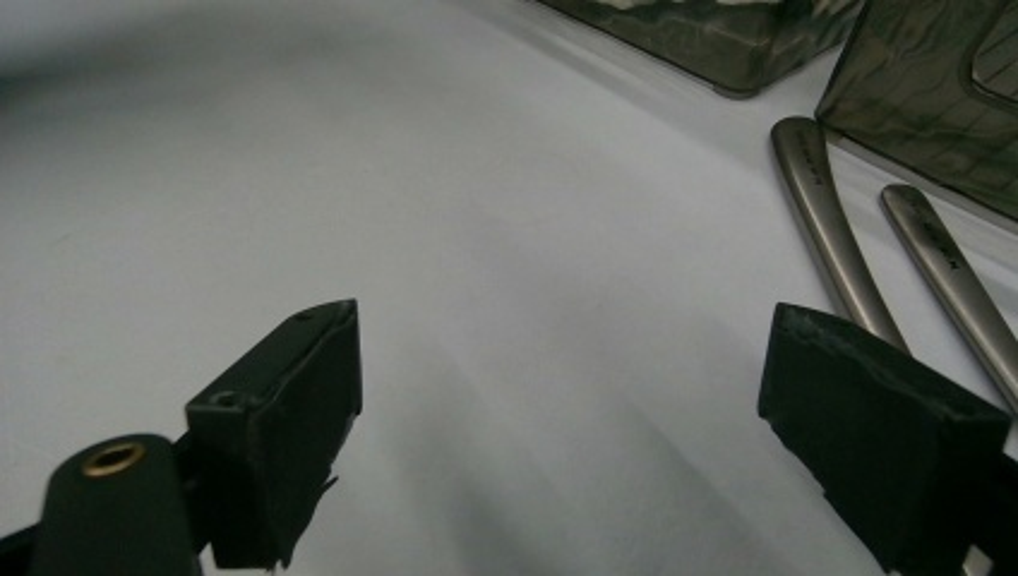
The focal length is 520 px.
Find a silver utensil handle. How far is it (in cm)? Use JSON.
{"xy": [923, 234], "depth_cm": 15.0}
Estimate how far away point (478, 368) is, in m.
0.137
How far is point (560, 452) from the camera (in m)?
0.121
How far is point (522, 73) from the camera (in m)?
0.224
